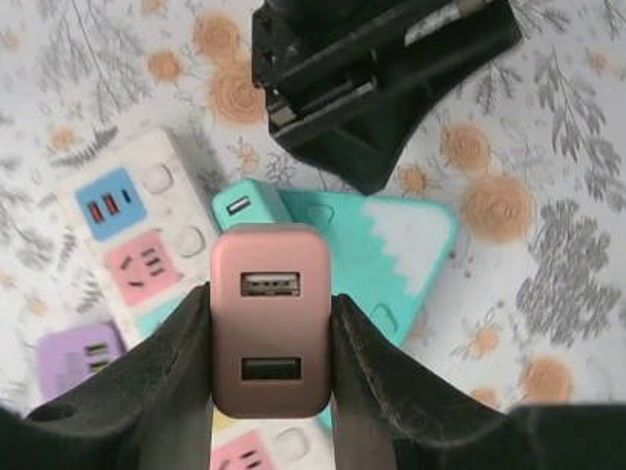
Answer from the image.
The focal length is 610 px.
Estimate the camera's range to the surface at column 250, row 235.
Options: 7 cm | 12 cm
12 cm
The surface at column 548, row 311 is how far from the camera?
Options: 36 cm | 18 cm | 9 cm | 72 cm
36 cm
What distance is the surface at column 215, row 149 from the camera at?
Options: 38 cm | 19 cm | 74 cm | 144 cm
38 cm
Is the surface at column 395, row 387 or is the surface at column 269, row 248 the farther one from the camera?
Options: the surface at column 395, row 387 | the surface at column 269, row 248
the surface at column 269, row 248
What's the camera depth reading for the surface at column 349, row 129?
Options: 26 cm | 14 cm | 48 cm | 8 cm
26 cm
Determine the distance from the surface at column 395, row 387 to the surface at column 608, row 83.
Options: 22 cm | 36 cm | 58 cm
36 cm
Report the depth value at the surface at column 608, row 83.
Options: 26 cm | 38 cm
38 cm
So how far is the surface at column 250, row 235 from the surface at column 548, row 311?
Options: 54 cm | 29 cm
29 cm
